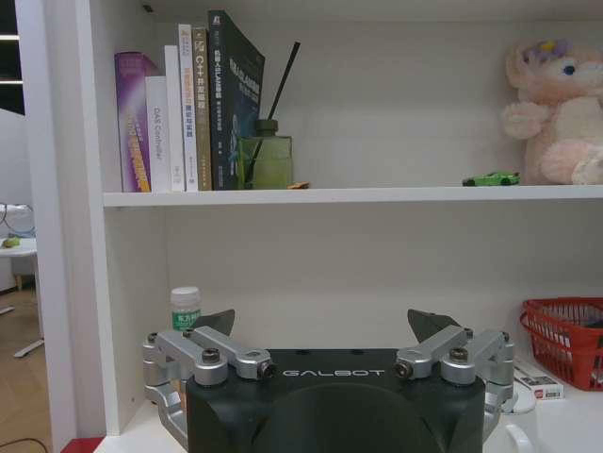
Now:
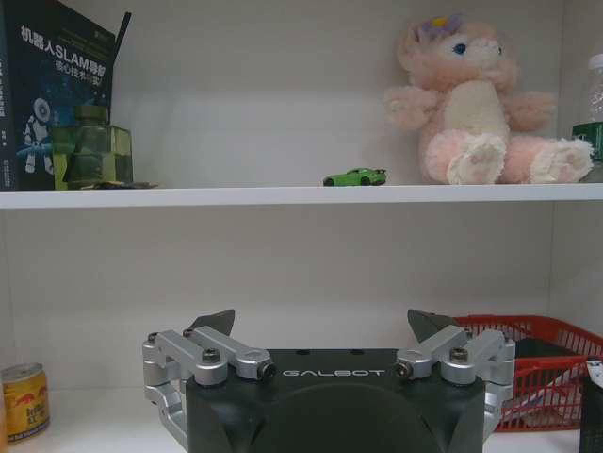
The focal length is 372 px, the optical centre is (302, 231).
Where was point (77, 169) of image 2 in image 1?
[255, 172]
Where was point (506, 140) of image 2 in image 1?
out of view
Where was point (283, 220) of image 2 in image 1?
[401, 215]
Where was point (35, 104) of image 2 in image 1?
[233, 119]
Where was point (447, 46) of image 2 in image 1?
[556, 68]
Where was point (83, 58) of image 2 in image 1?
[249, 78]
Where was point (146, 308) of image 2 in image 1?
[283, 291]
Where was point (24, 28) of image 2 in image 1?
[230, 59]
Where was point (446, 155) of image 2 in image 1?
[570, 160]
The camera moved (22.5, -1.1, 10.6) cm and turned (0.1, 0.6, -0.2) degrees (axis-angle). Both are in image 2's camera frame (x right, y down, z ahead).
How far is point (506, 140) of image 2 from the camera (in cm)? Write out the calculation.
Same point in image 1: out of view, so can't triangulate
Depth by eye ≈ 50.8 cm
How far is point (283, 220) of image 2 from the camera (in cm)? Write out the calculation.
Same point in image 1: (401, 215)
Lens distortion: small
Corrected for the turn = (401, 215) rotated by (-0.1, -0.6, 0.2) degrees = (397, 216)
Shift in x = 397 - 283 = 114 px
Pixels from centre = 397 - 302 = 95 px
Depth = (focal length × move right - pixels from centre × move ahead) / shift = (372 × 22.5 - 95 × 10.6) / 114 = (8370 - 1007) / 114 = 7363 / 114 = 64.6 cm
